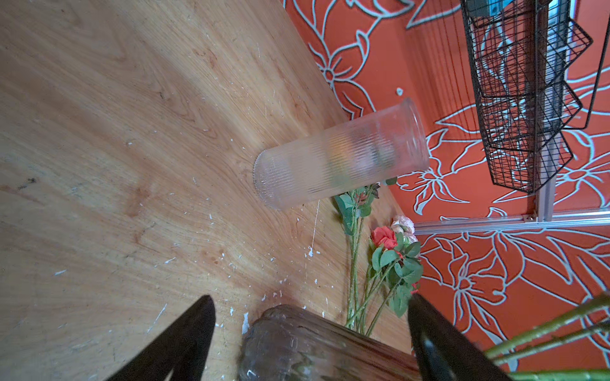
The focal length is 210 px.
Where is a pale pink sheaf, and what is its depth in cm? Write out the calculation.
Position in the image: (403, 225)
Edges: (394, 219), (415, 235)
Size in pixels = √((415 − 394)² + (235 − 219)²) = 26 px
True size ≈ 7.9 cm
Depth = focal length × true size ÷ size in pixels = 210 × 7.9 ÷ 26 = 63.8 cm
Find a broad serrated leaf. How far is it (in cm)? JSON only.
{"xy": [390, 256], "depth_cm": 52.0}
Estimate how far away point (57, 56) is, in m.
0.16
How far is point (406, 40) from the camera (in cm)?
44.0
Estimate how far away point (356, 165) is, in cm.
22.4
